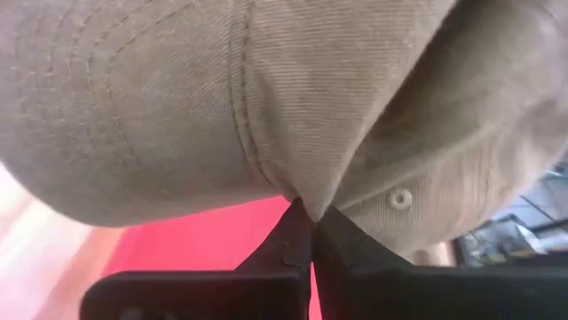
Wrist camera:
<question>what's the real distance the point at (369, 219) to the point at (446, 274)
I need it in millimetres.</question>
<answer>That's roughly 99 millimeters.</answer>
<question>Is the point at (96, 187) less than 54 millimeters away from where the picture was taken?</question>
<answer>nope</answer>
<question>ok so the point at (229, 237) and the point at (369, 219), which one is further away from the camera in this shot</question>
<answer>I think the point at (229, 237).</answer>
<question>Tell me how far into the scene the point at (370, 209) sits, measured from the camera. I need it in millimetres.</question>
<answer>Its depth is about 130 millimeters.</answer>
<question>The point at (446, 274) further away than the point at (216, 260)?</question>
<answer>nope</answer>
